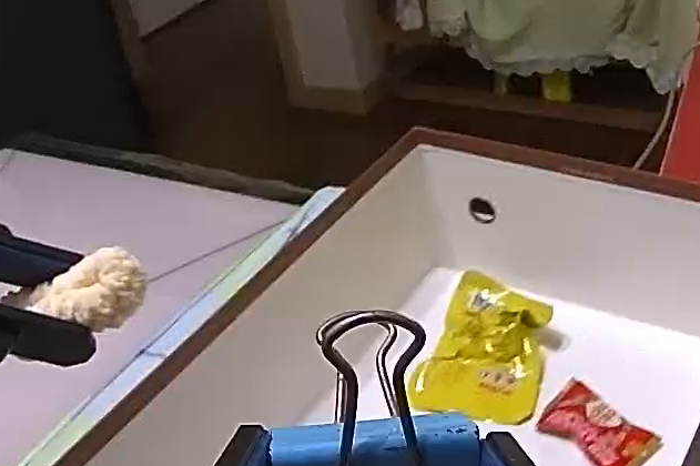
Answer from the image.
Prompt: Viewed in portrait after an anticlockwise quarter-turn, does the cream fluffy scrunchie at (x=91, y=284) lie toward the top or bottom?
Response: bottom

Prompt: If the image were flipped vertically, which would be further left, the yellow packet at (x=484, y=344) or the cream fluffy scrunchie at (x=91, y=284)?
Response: the cream fluffy scrunchie

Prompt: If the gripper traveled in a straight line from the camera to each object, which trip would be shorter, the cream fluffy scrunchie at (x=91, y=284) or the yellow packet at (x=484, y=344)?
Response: the cream fluffy scrunchie

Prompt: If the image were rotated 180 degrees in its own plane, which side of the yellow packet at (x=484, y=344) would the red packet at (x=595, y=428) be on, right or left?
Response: left

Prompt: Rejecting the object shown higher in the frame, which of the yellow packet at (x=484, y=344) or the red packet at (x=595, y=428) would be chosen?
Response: the red packet

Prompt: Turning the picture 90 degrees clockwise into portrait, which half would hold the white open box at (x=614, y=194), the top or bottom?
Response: bottom

